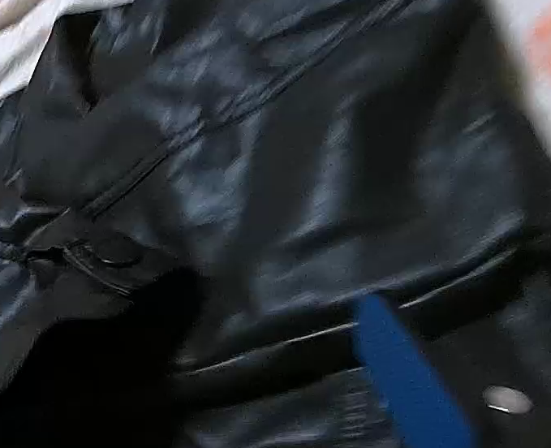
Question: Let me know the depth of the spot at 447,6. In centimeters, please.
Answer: 18.0 centimeters

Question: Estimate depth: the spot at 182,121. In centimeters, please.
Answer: 22.4 centimeters

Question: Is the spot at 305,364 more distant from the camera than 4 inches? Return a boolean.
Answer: true

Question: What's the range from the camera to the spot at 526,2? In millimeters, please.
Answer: 204 millimeters

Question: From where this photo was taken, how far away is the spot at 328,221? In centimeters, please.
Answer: 17.3 centimeters

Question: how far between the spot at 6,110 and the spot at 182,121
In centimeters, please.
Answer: 21.2 centimeters

